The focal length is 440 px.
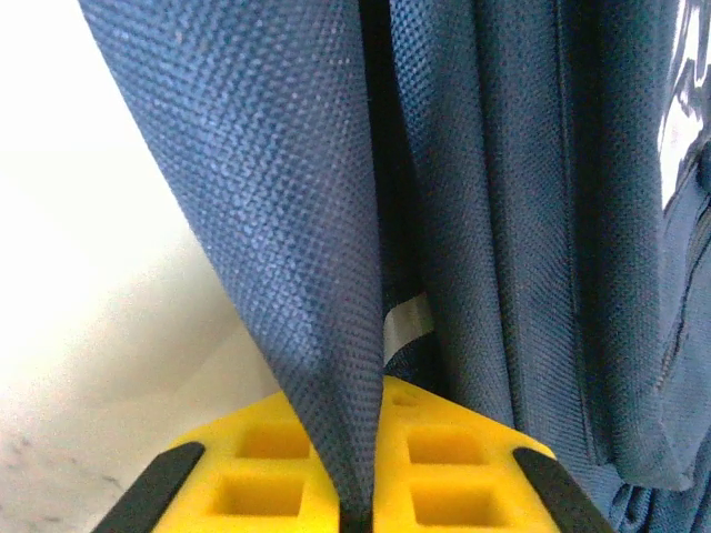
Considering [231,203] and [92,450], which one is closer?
[231,203]

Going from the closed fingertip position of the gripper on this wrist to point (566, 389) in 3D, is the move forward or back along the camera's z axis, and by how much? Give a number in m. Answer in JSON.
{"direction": "forward", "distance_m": 0.022}

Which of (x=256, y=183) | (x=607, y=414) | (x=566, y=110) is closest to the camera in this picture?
(x=256, y=183)

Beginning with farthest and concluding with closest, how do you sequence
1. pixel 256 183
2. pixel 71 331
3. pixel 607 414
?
pixel 607 414 > pixel 71 331 > pixel 256 183

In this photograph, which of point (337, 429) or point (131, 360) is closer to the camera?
point (337, 429)

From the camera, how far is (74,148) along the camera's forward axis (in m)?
0.07

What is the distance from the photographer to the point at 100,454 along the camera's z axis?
8.0cm

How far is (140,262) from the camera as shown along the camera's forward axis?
0.268 feet

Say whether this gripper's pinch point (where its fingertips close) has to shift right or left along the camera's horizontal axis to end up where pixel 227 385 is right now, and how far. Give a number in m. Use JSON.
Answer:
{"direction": "left", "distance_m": 0.030}

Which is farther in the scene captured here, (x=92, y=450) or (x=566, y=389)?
(x=566, y=389)

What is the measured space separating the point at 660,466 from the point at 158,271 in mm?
155

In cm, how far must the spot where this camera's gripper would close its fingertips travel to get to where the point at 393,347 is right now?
1.7

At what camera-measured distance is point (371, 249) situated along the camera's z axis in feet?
0.21

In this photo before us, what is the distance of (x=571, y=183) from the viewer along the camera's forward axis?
10.4cm

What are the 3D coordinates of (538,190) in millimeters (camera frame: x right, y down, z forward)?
(42, -17, 99)

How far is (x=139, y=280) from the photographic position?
82 millimetres

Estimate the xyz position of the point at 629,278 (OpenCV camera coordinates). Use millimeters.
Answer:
(67, 3, 105)

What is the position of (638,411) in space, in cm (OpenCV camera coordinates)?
(7.8, 4.1, 11.9)

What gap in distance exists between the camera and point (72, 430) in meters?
0.08

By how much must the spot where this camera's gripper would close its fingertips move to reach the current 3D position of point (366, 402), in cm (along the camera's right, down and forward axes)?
(0.1, -1.0, -3.4)

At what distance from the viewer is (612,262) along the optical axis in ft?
0.35

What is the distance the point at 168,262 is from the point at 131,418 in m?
0.03

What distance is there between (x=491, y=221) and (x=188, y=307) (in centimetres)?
6.6

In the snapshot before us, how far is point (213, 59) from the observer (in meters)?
0.05

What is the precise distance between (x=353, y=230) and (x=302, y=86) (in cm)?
1.9

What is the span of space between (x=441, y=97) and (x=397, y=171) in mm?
17
